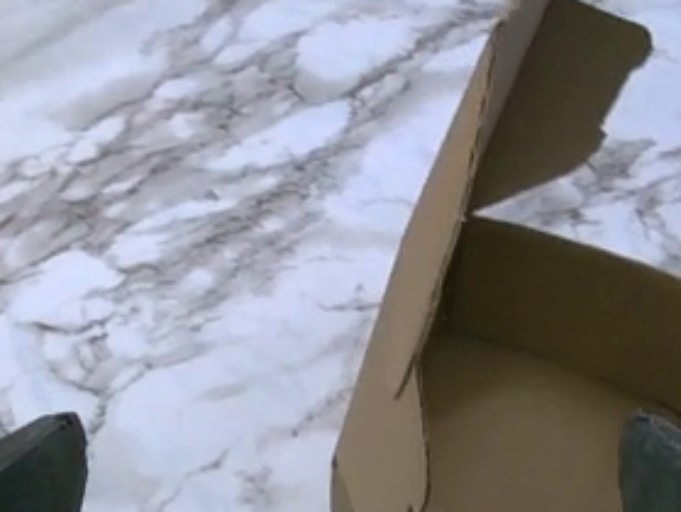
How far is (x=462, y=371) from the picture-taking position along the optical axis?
1.186ft

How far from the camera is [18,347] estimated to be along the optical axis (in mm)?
365

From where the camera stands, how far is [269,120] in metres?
0.450

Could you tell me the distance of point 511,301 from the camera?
1.151ft

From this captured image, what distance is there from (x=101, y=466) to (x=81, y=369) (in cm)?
4.3

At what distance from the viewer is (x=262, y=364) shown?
14.30 inches

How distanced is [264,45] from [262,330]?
17.5 cm

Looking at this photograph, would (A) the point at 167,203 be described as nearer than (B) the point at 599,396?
No

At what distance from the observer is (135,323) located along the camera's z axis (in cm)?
37.4

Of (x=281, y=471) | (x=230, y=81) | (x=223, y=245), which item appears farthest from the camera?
(x=230, y=81)

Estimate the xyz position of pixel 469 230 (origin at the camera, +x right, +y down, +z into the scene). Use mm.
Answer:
(46, -9, 336)

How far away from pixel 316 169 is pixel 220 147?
45 mm

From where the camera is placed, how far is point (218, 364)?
36.3cm

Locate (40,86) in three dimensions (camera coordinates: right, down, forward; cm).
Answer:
(-14.0, -7.9, 46.1)

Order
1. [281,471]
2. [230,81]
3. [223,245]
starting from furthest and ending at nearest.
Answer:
[230,81]
[223,245]
[281,471]

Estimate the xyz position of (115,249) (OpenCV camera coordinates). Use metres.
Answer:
(-0.092, -0.002, 0.398)

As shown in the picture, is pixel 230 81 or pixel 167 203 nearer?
pixel 167 203

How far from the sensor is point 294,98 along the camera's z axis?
0.461 m

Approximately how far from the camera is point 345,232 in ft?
1.337

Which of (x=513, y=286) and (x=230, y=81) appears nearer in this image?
(x=513, y=286)

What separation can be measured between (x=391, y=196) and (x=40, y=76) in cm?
18.0

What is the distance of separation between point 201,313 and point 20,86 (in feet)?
0.531

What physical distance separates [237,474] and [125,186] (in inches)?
5.85
